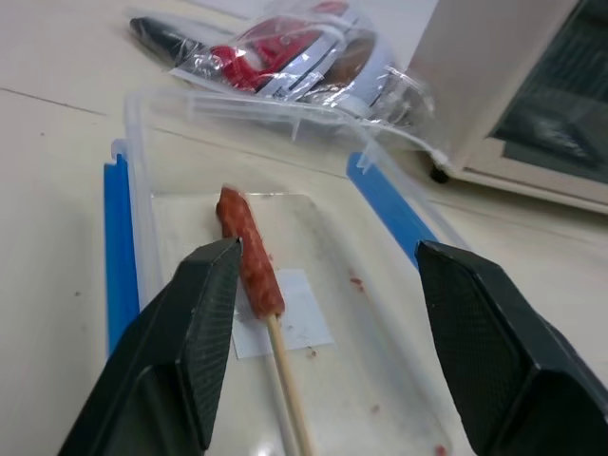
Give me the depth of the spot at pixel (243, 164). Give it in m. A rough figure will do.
0.28 m, roughly.
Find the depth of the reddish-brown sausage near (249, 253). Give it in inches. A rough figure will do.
The camera is 7 in from the reddish-brown sausage near (249, 253).
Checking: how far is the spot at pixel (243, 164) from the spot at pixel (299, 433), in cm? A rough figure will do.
Approximately 20 cm.
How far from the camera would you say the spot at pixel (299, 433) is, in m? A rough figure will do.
It's about 0.14 m away.
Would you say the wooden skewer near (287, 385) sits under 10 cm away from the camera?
No
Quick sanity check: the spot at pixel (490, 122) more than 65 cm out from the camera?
No
